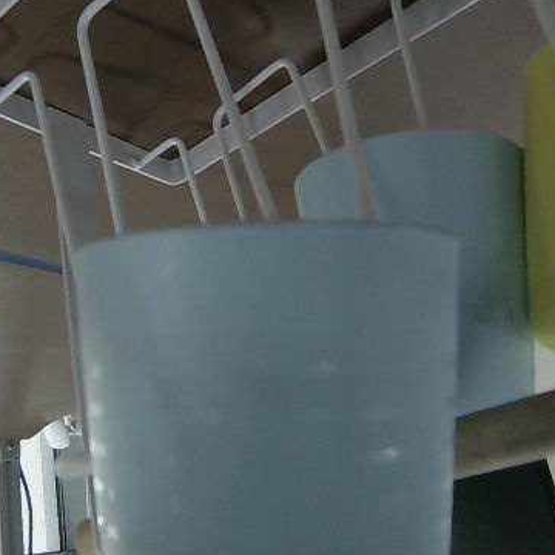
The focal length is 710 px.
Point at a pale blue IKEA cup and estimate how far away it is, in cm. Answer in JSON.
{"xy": [265, 361], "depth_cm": 10.0}
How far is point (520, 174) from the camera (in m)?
0.21
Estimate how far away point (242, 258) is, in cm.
10.0
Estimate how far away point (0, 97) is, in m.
0.27
